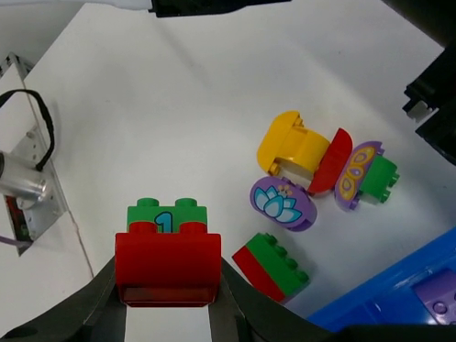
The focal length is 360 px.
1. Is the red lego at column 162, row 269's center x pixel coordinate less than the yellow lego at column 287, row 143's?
yes
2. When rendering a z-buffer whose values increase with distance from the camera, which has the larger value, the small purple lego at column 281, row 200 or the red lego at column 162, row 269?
the small purple lego
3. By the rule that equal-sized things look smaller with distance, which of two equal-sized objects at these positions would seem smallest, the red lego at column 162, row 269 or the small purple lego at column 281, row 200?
the small purple lego
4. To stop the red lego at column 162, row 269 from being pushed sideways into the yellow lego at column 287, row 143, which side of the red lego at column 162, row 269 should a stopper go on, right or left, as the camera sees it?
right
